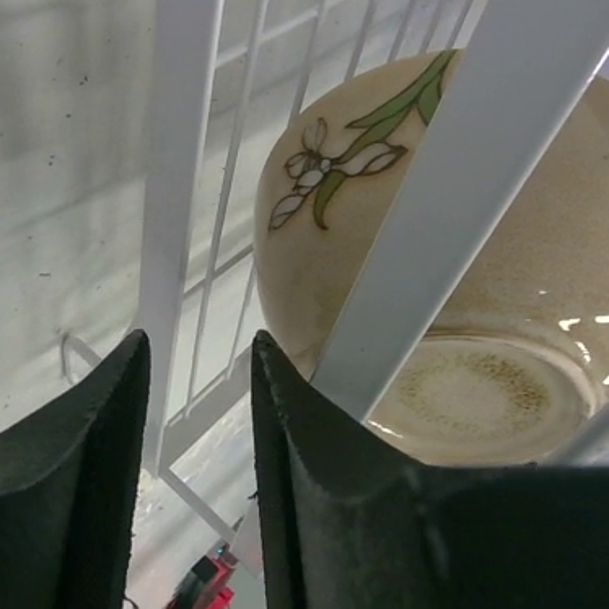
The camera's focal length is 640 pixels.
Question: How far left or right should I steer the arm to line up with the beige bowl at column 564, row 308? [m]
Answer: right: 0.075 metres

